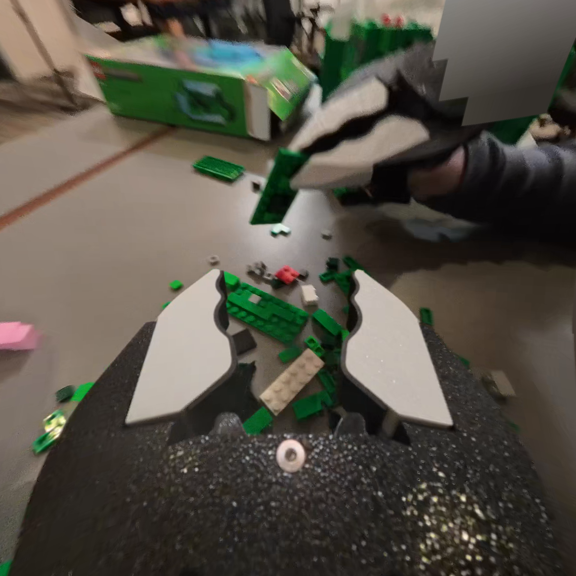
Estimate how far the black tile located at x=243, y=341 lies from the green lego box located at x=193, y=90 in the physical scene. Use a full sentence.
A straight line from the green lego box located at x=193, y=90 to the black tile located at x=243, y=341 would be 39.2 centimeters long.
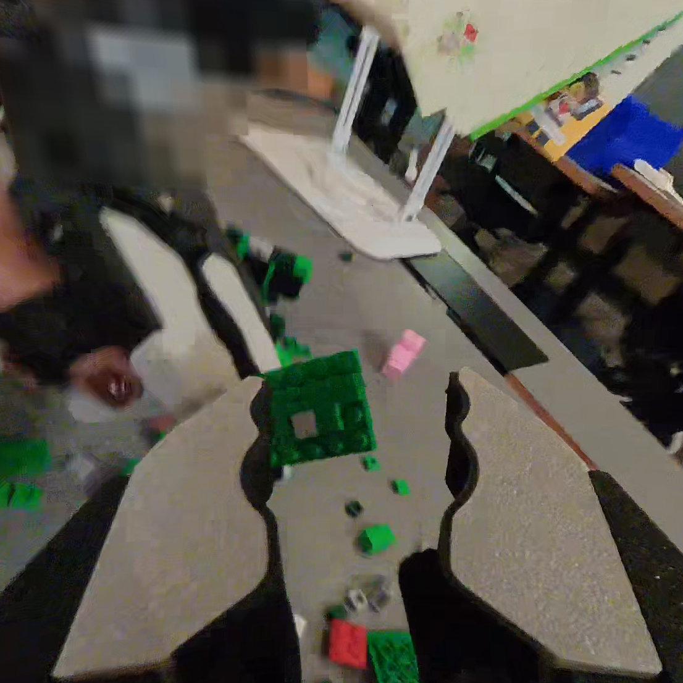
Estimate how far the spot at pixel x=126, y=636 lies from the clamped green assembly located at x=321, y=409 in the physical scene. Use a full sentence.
A straight line from the clamped green assembly located at x=321, y=409 to the spot at pixel x=126, y=636 would be 9.5 centimeters long.
